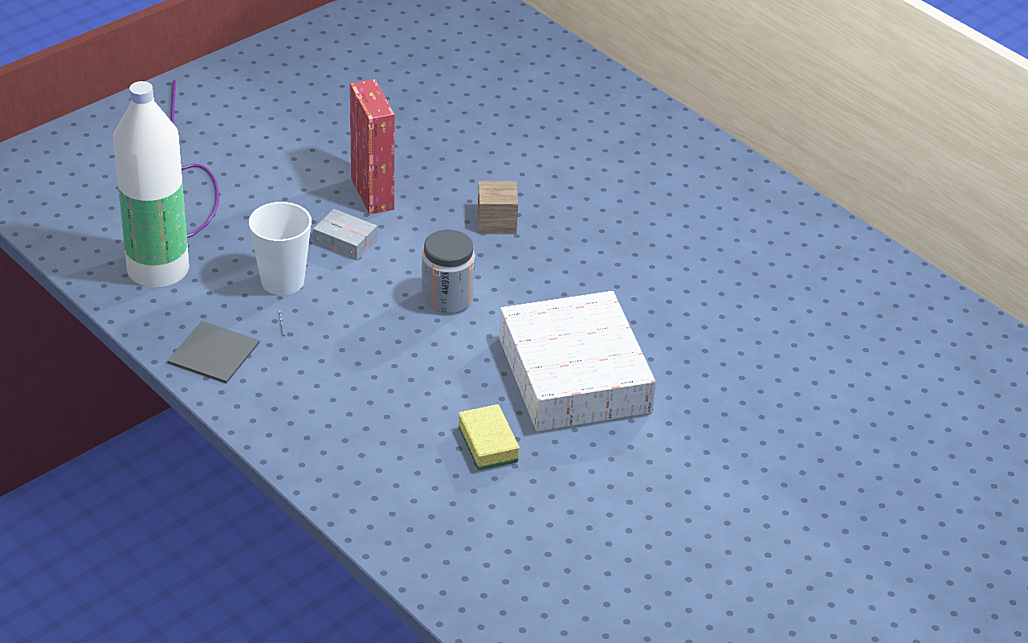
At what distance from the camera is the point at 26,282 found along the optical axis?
3.370 meters

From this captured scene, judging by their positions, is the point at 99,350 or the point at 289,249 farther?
the point at 99,350

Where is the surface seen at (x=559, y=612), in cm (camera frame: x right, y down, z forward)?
(5.5, 35.3, 251.7)

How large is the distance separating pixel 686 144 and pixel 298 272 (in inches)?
27.24

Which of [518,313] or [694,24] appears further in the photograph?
[694,24]

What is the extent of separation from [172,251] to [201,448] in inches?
34.02

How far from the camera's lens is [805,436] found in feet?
9.069

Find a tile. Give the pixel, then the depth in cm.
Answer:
[214,352], 283.4 cm

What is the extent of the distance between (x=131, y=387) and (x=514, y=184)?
3.186ft

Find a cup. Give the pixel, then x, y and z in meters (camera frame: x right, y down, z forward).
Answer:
(281, 245), at (-0.320, -0.105, 2.862)

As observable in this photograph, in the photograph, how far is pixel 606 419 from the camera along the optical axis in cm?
277.2

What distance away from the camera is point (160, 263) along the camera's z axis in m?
2.912

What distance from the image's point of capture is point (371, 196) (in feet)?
10.041

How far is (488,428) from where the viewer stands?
8.892 ft

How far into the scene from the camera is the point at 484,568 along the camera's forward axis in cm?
256.5

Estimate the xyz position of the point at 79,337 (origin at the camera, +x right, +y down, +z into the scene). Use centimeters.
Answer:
(-73.7, 2.8, 352.2)

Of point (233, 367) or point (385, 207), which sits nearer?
point (233, 367)

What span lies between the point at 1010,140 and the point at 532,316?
694mm

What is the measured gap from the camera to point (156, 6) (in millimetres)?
3268
